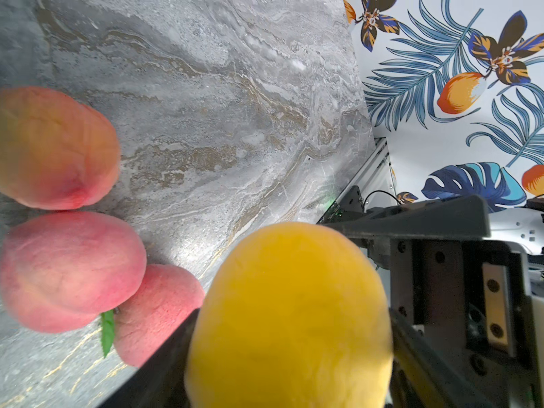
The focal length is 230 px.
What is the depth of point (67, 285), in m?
0.134
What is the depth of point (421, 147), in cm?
59.0
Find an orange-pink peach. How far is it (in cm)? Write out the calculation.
Pixel: (73, 258)
Endpoints: (58, 212), (85, 324)
Size in the image = √((85 - 58)² + (324 - 212)²) = 115 px
Actual size ≈ 7.1 cm
Depth = focal length × actual size / size in the image = 230 × 7.1 / 115 = 14.2 cm
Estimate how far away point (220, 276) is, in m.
0.089
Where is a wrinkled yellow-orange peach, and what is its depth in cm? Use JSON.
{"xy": [46, 142], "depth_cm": 12.9}
